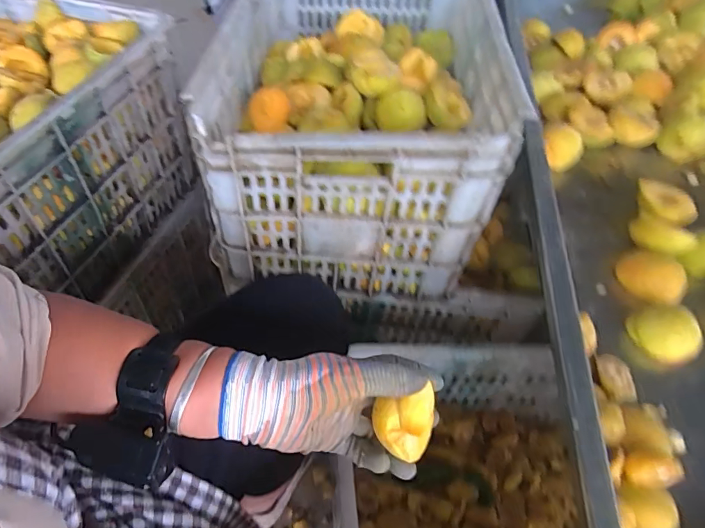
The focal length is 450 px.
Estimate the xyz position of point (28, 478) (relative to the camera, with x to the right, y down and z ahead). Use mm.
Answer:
(-151, 100, 182)

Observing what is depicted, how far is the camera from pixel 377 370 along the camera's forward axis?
328 mm

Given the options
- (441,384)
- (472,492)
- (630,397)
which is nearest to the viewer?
(630,397)

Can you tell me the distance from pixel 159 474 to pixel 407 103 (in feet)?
1.729

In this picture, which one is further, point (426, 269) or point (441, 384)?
point (441, 384)

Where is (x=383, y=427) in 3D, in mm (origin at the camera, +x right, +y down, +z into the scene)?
(22, 129, 349)

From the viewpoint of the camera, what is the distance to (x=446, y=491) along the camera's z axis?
607 millimetres

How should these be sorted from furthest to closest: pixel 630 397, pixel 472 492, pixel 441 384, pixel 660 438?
pixel 441 384 → pixel 472 492 → pixel 630 397 → pixel 660 438

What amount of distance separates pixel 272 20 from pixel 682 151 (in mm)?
720

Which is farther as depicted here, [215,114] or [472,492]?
[472,492]

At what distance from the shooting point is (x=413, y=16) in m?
0.890

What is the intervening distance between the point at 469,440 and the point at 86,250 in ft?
2.083

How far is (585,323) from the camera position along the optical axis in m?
0.495

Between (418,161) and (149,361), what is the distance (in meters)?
0.330

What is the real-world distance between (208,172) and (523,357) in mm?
479

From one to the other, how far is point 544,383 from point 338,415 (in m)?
0.459

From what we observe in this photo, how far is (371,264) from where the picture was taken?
611 mm

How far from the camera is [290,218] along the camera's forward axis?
0.549m

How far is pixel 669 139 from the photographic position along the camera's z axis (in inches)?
28.37

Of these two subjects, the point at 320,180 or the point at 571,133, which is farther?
the point at 571,133

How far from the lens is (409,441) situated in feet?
1.168

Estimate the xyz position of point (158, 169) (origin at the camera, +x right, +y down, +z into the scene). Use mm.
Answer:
(-318, -152, 701)

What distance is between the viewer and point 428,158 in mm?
482
